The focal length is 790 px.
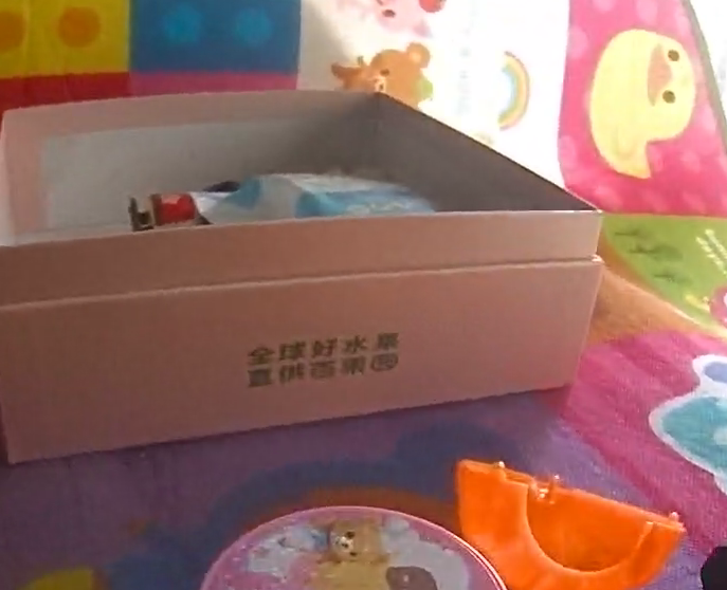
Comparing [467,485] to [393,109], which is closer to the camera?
[467,485]

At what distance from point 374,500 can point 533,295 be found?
3.57 inches

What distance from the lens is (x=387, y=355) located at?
0.249 metres

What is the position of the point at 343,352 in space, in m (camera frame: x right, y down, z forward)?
(-0.006, 0.018, 0.243)

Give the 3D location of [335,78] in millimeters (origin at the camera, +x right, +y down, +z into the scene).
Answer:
(-16, -135, 478)

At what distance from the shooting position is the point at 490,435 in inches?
10.11

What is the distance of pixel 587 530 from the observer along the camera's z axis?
0.188 meters

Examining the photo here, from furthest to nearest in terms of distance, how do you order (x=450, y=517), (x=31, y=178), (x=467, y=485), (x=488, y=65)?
(x=488, y=65) > (x=31, y=178) > (x=450, y=517) > (x=467, y=485)

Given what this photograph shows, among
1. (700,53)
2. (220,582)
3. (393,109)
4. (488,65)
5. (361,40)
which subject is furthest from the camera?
(700,53)

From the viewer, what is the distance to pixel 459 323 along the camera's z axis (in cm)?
25.5

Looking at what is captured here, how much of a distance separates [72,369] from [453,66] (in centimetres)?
37.3

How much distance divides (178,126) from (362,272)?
19.5 centimetres

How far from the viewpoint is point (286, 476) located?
22.7 cm

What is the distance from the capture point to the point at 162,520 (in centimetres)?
20.4

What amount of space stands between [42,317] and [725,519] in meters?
0.212

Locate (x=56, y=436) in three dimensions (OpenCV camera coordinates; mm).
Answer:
(-90, 39, 217)

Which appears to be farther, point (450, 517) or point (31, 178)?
point (31, 178)

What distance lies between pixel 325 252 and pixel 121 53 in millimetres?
257

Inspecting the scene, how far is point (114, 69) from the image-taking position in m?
0.416

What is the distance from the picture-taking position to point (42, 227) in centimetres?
37.7

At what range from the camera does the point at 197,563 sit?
0.625ft

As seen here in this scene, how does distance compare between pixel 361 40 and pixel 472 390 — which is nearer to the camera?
pixel 472 390

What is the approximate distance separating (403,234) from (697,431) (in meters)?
0.131
